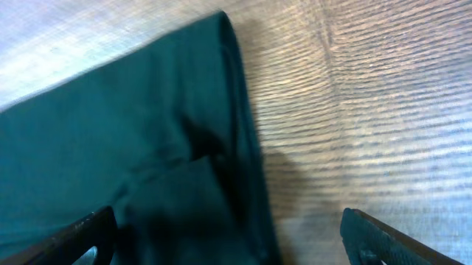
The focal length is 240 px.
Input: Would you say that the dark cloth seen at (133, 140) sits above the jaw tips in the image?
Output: Yes
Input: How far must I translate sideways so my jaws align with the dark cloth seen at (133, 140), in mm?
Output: Left by 58 millimeters
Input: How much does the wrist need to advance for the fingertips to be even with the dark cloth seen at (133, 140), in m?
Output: ~0.052 meters
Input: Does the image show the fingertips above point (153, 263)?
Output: Yes
